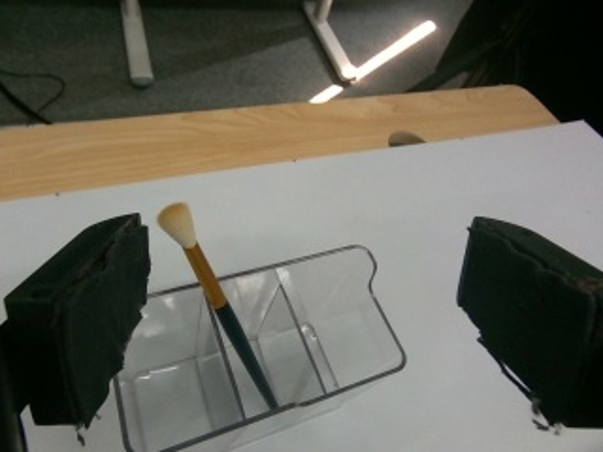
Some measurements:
Seen from the camera, point x=63, y=138 lies further off than the orange-and-dark-handled makeup brush at x=219, y=306 by about 0.173m.
Looking through the camera, point x=381, y=302 is about 0.315m away.
The distance between the lens and point x=345, y=283 is 0.222m.
